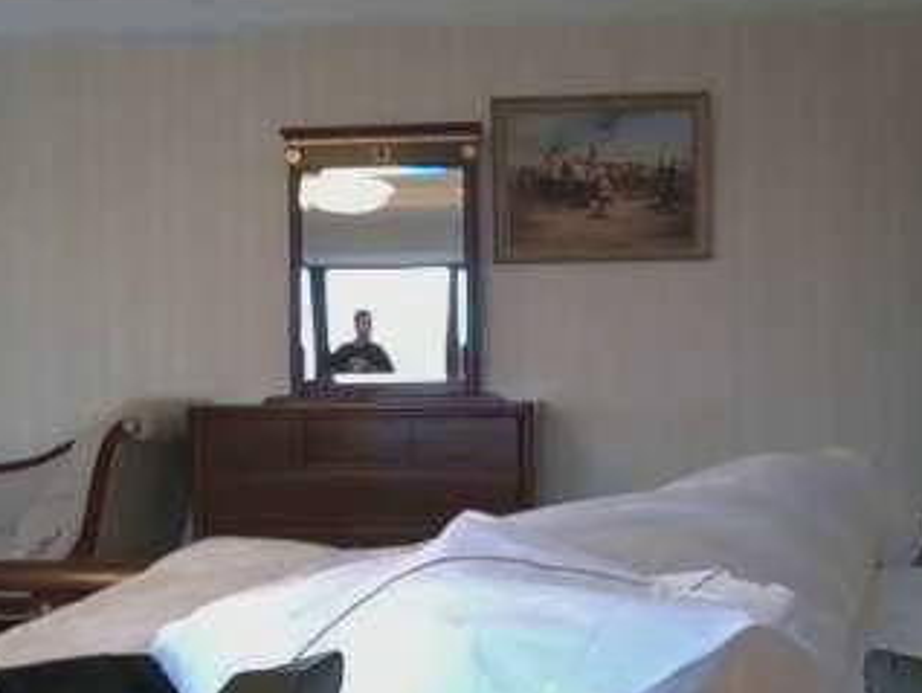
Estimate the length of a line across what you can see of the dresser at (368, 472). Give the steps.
Real span ~ 114.9 cm
Edges: (191, 477), (533, 468)
Span in the image = sqrt((533 - 191)**2 + (477 - 468)**2) = 342 px
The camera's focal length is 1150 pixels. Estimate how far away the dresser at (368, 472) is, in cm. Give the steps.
Depth = focal length * real span / span in the image = 1150 * 114.9 / 342 = 386.4 cm
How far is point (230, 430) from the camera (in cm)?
380.6
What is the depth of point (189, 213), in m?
4.26
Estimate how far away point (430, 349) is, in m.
4.19
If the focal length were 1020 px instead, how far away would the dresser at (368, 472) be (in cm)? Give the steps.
Depth = focal length * real span / span in the image = 1020 * 114.9 / 342 = 342.7 cm
